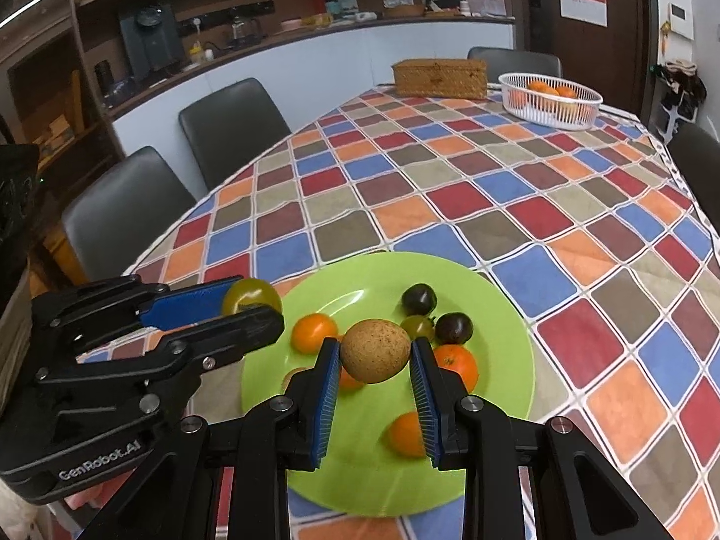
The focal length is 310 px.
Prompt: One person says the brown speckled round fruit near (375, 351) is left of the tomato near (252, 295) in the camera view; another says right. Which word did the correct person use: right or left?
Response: Right.

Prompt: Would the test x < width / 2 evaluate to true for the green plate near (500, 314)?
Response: No.

